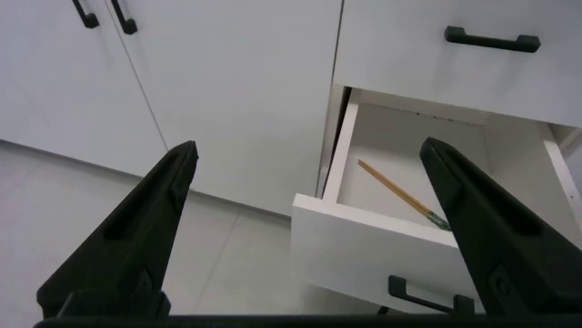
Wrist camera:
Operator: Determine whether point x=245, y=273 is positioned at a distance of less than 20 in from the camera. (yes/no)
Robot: No
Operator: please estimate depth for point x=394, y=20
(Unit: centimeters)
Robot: 38 cm
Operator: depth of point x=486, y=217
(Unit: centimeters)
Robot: 9 cm
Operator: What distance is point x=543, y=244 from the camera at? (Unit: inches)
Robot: 3 in
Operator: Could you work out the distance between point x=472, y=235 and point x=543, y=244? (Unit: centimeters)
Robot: 2 cm
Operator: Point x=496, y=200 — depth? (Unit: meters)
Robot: 0.09 m
